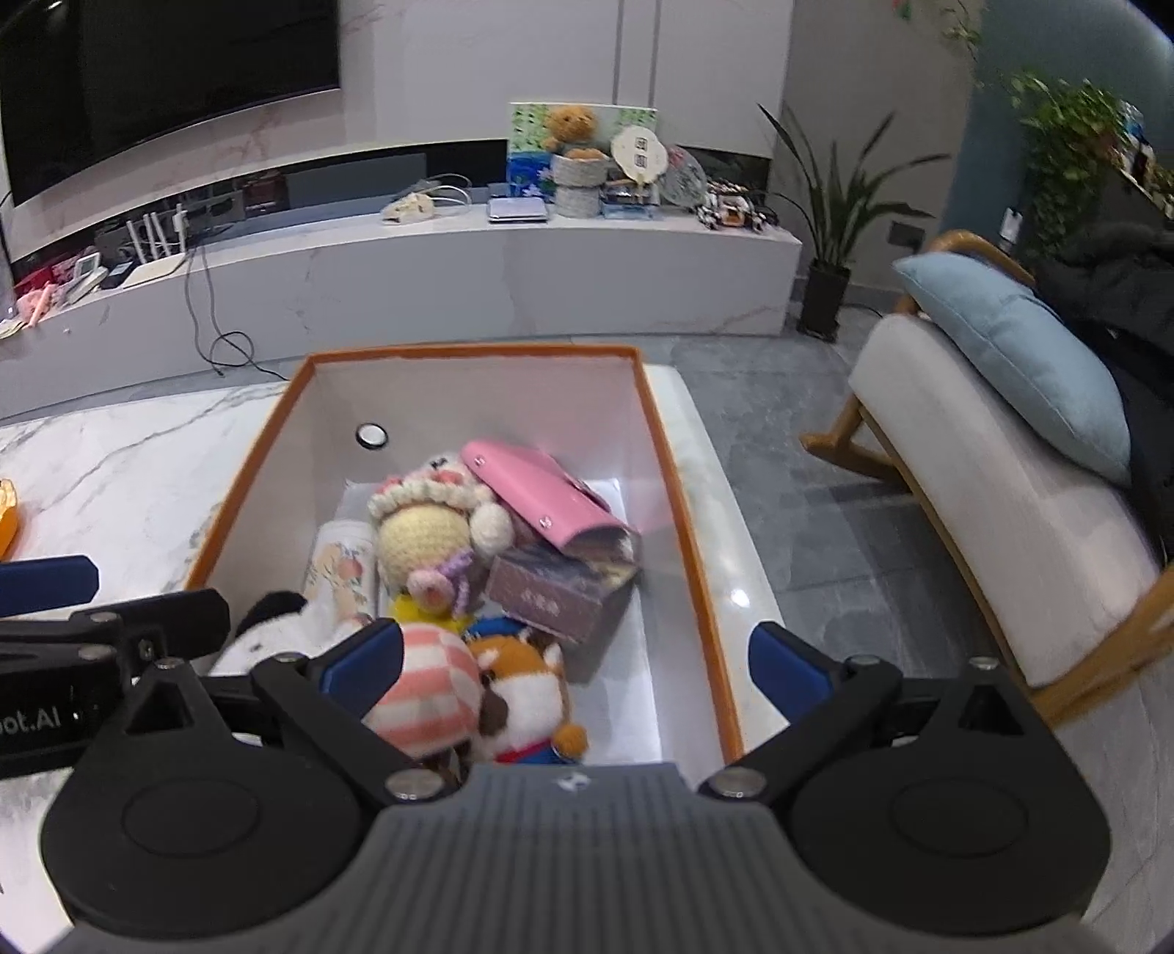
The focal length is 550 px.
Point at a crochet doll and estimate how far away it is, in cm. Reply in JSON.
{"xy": [426, 544], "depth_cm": 27.8}
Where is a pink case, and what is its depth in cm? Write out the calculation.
Location: (544, 484)
Opposite edges: (476, 439), (622, 561)
Size in the image = sqrt((622 - 476)^2 + (561 - 439)^2) = 190 px
True size: about 11.9 cm
Distance = focal length * true size / size in the image = 550 * 11.9 / 190 = 34.4 cm
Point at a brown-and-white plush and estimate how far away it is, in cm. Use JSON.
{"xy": [529, 690], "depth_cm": 21.8}
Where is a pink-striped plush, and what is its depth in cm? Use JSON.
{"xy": [434, 690], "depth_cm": 18.1}
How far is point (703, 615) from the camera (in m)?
0.201
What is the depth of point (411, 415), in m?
0.351
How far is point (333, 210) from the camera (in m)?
1.324
